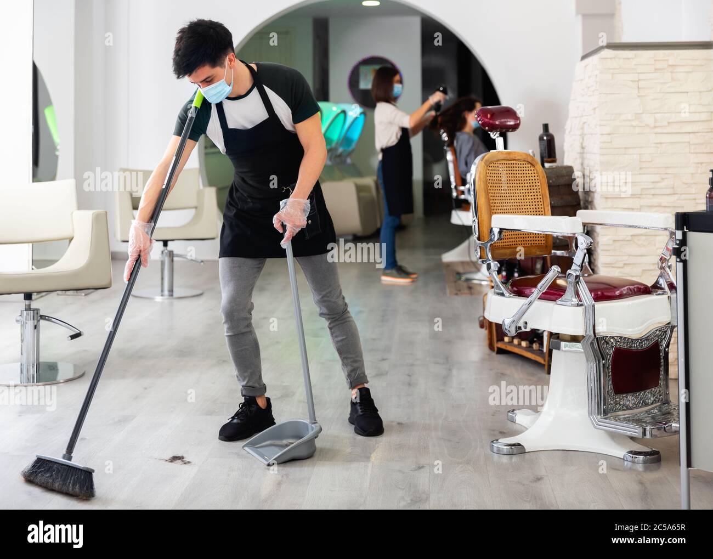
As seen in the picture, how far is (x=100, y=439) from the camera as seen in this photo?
2721 millimetres

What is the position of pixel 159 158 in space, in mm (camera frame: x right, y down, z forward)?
(-1762, -1083, 7258)

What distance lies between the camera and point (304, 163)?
2.50 metres

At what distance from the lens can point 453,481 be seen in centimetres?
234

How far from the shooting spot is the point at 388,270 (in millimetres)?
6363

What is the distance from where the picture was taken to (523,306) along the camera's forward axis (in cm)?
255

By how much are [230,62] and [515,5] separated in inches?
199

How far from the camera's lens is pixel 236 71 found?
2426 millimetres

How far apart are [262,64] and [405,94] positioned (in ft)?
27.6

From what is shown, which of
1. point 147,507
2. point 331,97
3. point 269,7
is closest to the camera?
point 147,507

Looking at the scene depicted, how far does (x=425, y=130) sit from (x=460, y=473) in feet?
29.8

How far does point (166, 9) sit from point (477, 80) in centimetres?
495

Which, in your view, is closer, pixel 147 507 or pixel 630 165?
pixel 147 507

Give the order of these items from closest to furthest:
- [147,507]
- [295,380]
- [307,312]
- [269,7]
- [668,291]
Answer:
1. [147,507]
2. [668,291]
3. [295,380]
4. [307,312]
5. [269,7]

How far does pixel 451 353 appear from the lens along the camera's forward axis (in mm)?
3992

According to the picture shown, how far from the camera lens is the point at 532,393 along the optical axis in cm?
331

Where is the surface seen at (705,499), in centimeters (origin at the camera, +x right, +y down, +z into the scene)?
(94, 59, 218)

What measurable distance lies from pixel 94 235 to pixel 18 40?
7.94ft

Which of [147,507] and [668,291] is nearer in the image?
[147,507]

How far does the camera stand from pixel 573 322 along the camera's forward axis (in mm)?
2443

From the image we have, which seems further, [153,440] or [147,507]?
[153,440]

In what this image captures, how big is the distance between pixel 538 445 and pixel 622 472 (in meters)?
0.28

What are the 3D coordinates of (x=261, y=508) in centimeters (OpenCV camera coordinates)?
(-25, 61, 215)
